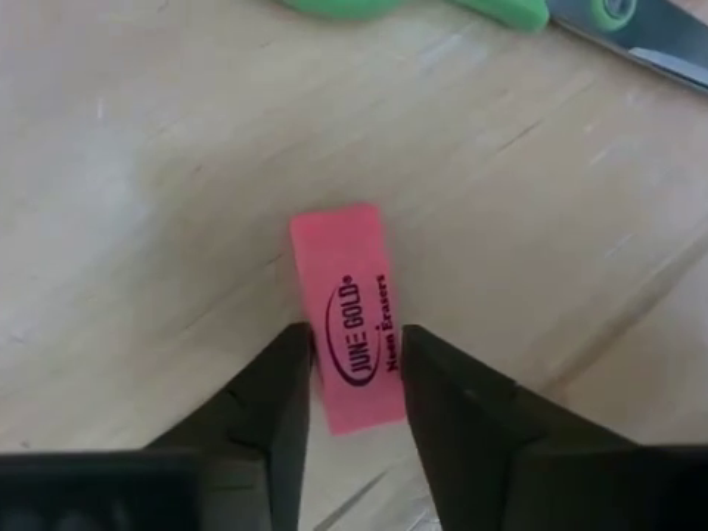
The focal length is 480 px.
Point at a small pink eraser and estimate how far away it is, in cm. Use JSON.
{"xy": [342, 263], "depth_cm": 9.7}
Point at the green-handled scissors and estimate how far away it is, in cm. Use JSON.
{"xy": [643, 28], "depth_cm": 10.9}
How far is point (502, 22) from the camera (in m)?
0.105
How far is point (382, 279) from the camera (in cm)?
9.9
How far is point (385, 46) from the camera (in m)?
0.101
